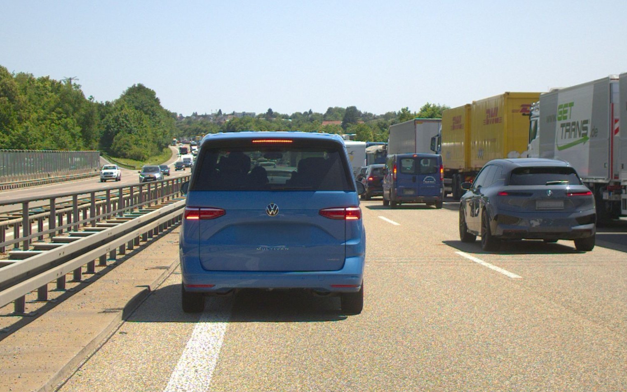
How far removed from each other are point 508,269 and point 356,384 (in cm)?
1122

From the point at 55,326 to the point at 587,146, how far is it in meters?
25.9

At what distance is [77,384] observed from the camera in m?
9.87

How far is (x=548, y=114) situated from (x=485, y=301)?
88.4 feet

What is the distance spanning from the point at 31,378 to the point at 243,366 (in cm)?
182

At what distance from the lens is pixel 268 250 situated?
45.0 ft

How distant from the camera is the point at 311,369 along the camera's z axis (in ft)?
35.4

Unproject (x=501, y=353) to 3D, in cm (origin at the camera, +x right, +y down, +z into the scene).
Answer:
(156, 130, 1180)

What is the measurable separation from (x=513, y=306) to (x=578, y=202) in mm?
9238

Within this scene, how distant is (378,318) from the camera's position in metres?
14.3

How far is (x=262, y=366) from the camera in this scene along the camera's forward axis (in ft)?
35.7

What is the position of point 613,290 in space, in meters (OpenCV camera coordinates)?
(3.74, 1.18, 17.68)

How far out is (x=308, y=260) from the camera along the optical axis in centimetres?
1378

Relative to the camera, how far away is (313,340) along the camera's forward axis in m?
12.6

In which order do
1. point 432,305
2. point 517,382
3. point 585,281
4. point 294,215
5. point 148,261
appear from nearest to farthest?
point 517,382 < point 294,215 < point 432,305 < point 585,281 < point 148,261

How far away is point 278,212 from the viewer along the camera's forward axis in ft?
45.2

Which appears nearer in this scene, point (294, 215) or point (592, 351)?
point (592, 351)

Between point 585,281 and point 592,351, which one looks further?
point 585,281

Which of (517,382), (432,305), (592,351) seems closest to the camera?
(517,382)

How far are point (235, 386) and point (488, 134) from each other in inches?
1813

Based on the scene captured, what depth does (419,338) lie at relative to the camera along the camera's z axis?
12.8 metres

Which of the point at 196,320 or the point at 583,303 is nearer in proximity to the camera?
the point at 196,320

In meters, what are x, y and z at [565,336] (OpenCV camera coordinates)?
(2.30, 1.28, 12.98)
